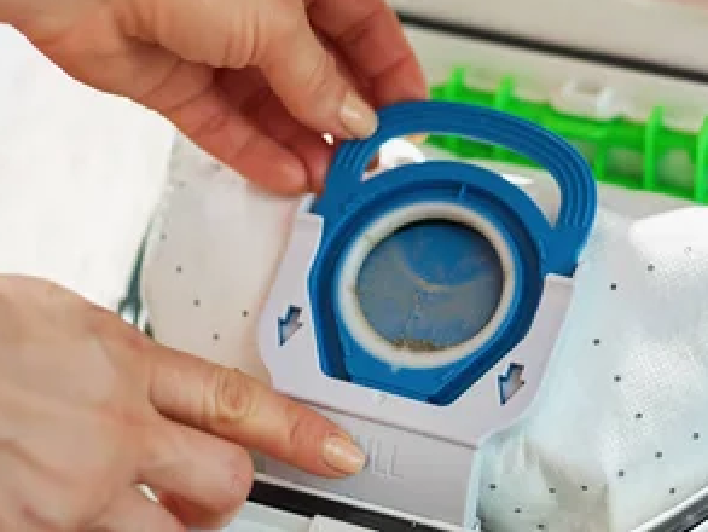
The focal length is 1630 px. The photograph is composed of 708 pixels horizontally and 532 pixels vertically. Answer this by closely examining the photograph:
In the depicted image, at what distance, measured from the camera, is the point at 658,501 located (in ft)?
2.24

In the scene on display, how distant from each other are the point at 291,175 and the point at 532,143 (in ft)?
0.37

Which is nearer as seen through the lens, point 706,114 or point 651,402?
point 651,402

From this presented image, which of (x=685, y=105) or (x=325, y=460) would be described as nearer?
(x=325, y=460)

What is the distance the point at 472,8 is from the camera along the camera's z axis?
2.82 ft

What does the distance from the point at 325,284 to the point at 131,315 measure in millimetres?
123

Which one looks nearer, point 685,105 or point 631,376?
point 631,376

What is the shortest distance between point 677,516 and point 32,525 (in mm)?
261

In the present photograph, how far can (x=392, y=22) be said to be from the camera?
2.50 feet

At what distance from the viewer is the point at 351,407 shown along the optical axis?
701mm

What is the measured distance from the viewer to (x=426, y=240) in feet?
2.46

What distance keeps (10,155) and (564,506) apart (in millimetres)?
493

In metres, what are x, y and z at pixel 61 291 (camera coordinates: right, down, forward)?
(-0.11, 0.01, 0.62)

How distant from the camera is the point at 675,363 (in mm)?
692

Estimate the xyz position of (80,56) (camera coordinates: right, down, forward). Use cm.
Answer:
(-11, -9, 68)

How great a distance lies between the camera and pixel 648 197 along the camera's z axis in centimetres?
76

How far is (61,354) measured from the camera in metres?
0.59

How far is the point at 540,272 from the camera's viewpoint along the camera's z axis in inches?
28.2

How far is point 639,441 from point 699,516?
0.04m

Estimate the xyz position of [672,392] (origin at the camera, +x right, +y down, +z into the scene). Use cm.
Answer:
(13, 5, 69)

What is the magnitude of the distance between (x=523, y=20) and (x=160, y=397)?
1.05ft
